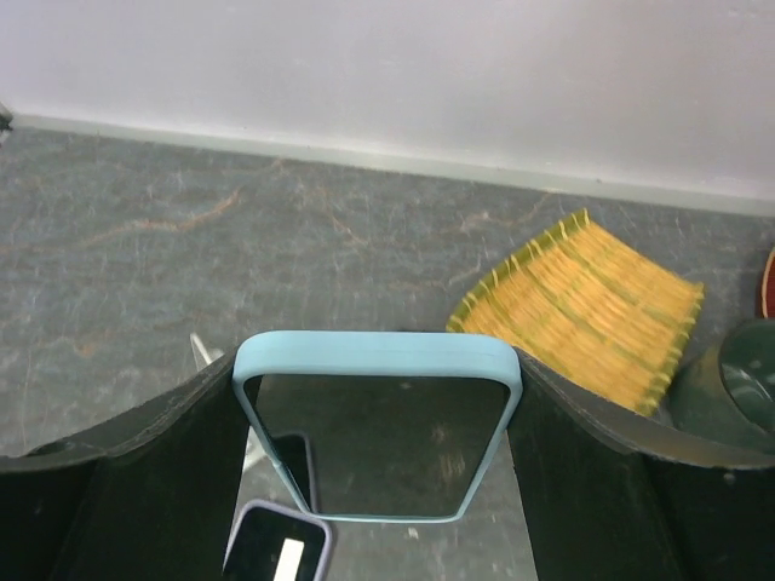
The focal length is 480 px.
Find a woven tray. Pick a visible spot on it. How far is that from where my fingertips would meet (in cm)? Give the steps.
Where the fingertips would meet: at (379, 357), depth ≈ 14.9 cm
Woven tray: at (577, 299), depth ≈ 42.6 cm
Forward = object depth - fingertip depth = 42.6 - 14.9 = 27.7 cm
Right of the fingertips ≈ 17.5 cm
Down from the fingertips ≈ -1.4 cm
Straight-line distance = √(forward² + right² + down²) = √(27.7² + 17.5² + (-1.4)²) = 32.8 cm
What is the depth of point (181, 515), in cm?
9.0
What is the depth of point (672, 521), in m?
0.06
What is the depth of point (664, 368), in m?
0.37
